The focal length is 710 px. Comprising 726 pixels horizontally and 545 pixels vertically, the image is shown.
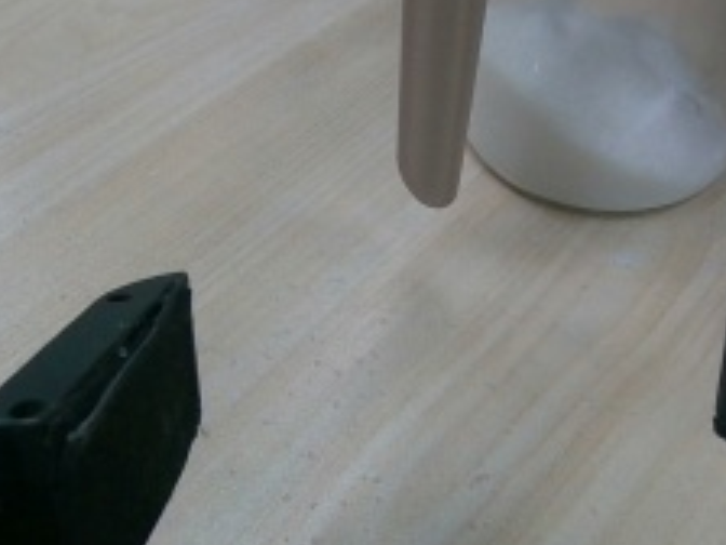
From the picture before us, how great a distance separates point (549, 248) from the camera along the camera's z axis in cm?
17.7

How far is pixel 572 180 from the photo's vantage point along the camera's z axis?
0.174m

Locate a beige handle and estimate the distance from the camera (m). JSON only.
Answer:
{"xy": [442, 37], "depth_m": 0.125}

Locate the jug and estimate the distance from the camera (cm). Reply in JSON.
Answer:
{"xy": [627, 82], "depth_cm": 15.0}

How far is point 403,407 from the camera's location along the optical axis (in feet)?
0.505

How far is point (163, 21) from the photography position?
244 millimetres

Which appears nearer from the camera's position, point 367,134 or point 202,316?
point 202,316

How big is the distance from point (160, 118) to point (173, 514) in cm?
12.0

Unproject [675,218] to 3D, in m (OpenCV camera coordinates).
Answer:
(0.083, -0.014, 0.181)

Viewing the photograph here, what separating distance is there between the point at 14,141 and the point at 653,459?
0.192 m

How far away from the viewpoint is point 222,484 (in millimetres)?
146

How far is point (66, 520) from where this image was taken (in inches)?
2.61

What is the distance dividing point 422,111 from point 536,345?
6.0 cm

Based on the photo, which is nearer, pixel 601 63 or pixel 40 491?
pixel 40 491

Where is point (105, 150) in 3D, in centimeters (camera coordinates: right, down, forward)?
(-7.4, -3.5, 20.7)

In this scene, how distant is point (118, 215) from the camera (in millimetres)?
192

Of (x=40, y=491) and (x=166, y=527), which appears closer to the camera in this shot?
(x=40, y=491)

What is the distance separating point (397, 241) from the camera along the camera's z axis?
0.181m

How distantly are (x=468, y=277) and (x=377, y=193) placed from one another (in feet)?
0.120
